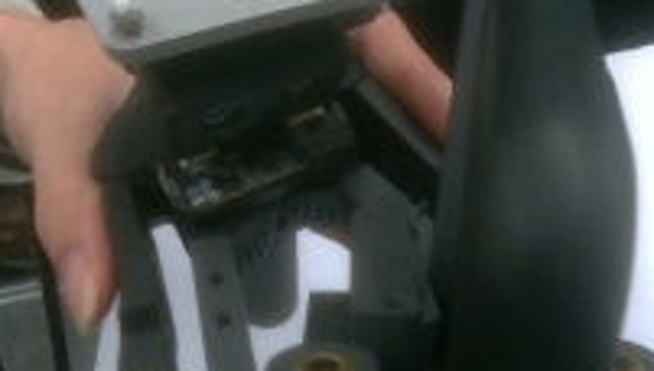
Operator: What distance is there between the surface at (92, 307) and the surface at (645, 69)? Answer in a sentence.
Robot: The distance of the surface at (92, 307) from the surface at (645, 69) is about 43.3 centimetres.
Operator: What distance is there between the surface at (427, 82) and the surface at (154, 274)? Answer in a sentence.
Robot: The distance of the surface at (427, 82) from the surface at (154, 274) is about 13.6 centimetres.
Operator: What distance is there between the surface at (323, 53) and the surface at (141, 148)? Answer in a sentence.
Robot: The distance of the surface at (323, 53) from the surface at (141, 148) is about 5.1 centimetres.
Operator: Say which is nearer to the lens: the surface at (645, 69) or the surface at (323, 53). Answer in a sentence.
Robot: Of the two, the surface at (645, 69) and the surface at (323, 53), the one nearest the camera is the surface at (323, 53).
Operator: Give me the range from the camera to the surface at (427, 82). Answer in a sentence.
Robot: Seen from the camera, the surface at (427, 82) lies at a depth of 26.1 centimetres.
